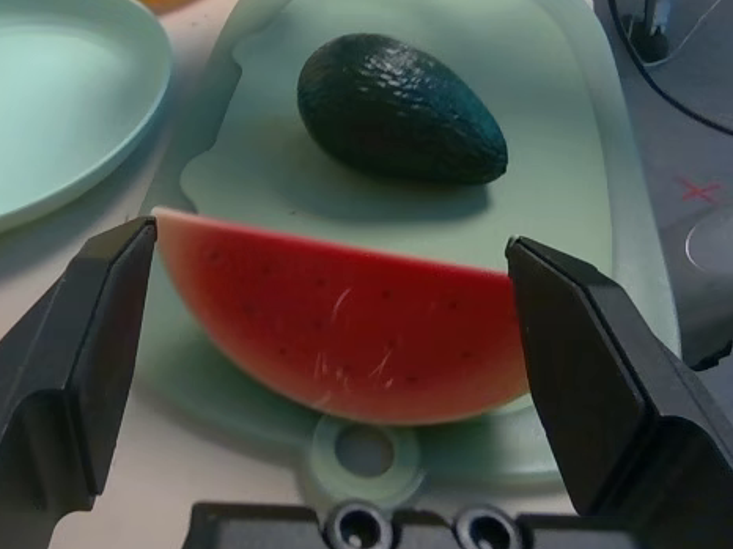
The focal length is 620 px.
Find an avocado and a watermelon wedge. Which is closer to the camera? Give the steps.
Avocado: pixel (386, 107), depth ≈ 25.0 cm
Watermelon wedge: pixel (376, 338), depth ≈ 17.6 cm
Comparison: 17.6 < 25.0
Closer: watermelon wedge
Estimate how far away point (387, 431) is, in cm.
19.7
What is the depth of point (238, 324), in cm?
19.0
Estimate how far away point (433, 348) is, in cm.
17.2
